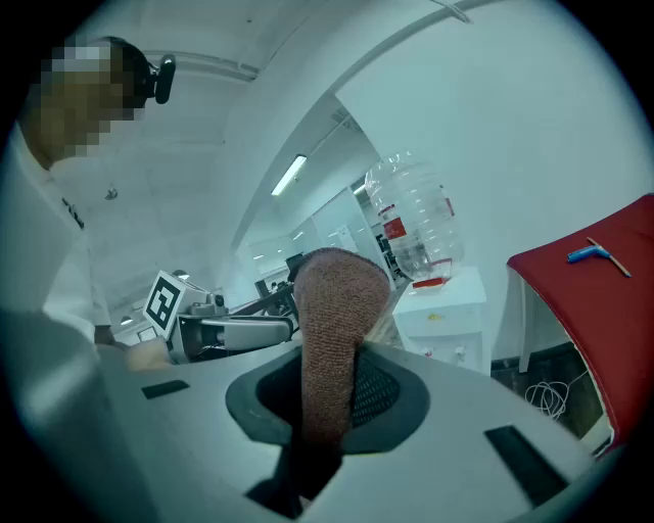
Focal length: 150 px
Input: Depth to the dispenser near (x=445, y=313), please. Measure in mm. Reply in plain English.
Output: The camera is 373 millimetres from the dispenser near (x=445, y=313).
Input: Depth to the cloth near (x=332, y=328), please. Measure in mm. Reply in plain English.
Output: The camera is 72 millimetres from the cloth near (x=332, y=328).
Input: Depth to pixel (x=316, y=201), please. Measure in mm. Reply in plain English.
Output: The camera is 3584 millimetres from pixel (x=316, y=201).
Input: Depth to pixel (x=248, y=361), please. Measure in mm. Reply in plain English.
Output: The camera is 62 millimetres from pixel (x=248, y=361).
